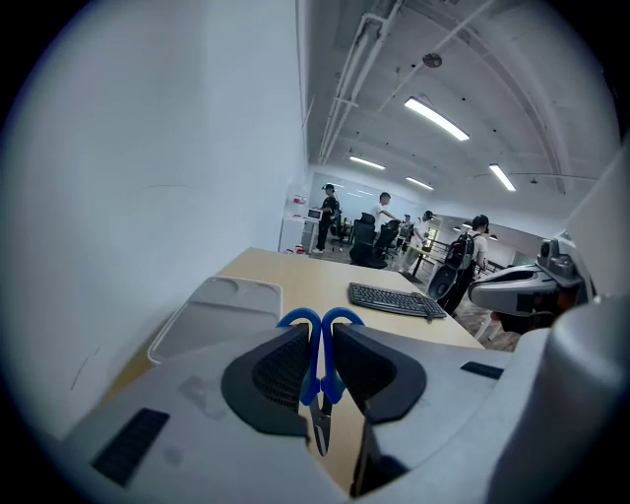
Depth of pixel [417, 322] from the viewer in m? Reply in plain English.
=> From the viewpoint of this photo, pixel [417, 322] is 0.46 m away.
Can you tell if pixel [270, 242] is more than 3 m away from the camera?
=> no
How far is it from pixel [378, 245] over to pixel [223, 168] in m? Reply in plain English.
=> The vector from pixel [378, 245] to pixel [223, 168] has a length of 2.65 m.
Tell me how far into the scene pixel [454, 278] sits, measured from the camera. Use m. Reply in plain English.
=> The depth of pixel [454, 278] is 1.35 m.
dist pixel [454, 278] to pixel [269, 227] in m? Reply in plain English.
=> The direct distance between pixel [454, 278] and pixel [269, 227] works out to 2.06 m.
